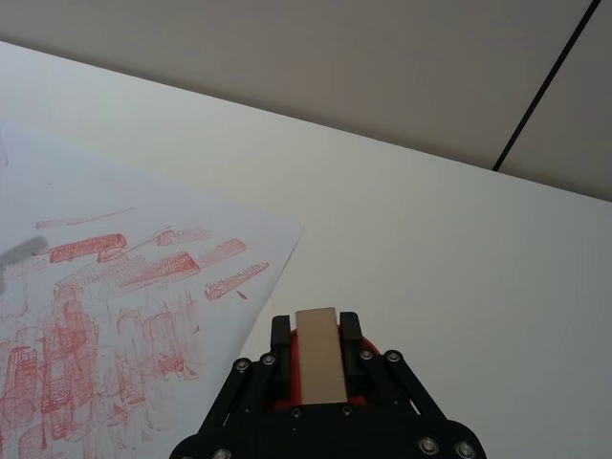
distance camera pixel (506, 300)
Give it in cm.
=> 23.3 cm
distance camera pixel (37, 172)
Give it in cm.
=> 27.1 cm
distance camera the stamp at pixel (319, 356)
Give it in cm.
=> 15.3 cm
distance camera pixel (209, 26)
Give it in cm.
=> 33.5 cm
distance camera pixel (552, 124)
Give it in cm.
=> 28.2 cm
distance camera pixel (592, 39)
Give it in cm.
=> 23.8 cm
